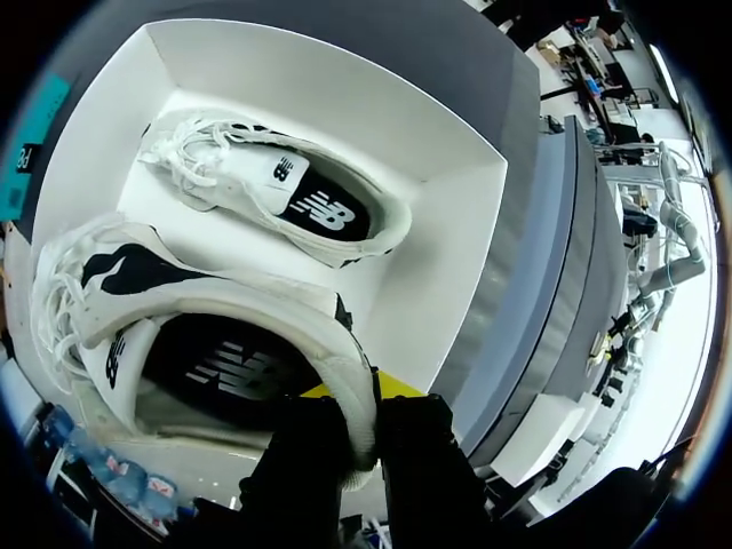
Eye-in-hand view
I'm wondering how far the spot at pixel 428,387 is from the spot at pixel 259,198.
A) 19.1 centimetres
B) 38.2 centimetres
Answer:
A) 19.1 centimetres
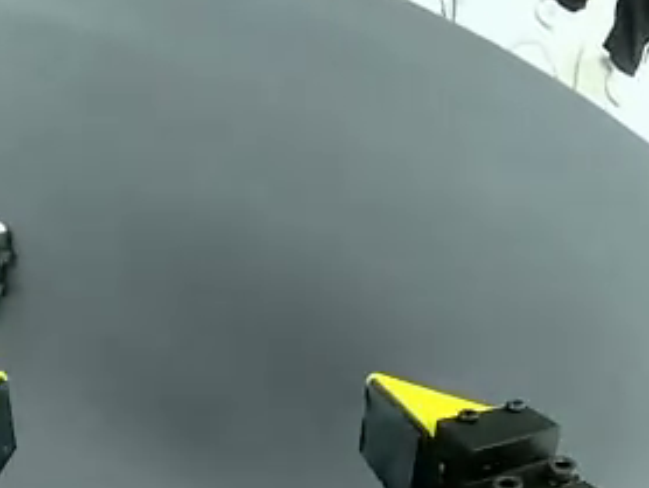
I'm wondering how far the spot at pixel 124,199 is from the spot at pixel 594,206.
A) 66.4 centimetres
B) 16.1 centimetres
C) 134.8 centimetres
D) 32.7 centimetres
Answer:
D) 32.7 centimetres
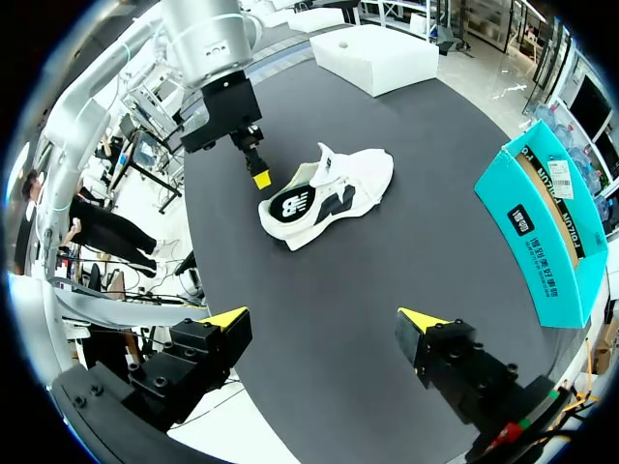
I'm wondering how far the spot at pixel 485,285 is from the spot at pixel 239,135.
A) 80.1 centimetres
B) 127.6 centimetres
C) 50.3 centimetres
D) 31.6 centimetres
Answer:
C) 50.3 centimetres
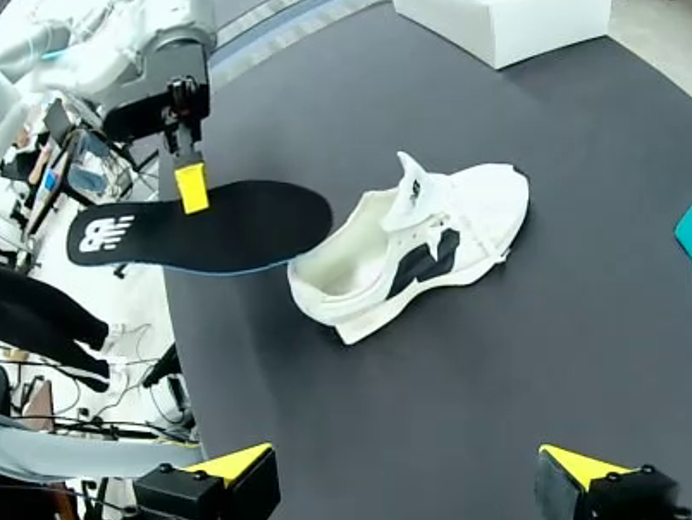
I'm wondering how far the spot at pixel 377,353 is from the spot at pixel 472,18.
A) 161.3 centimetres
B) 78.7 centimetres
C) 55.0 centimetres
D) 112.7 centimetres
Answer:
C) 55.0 centimetres
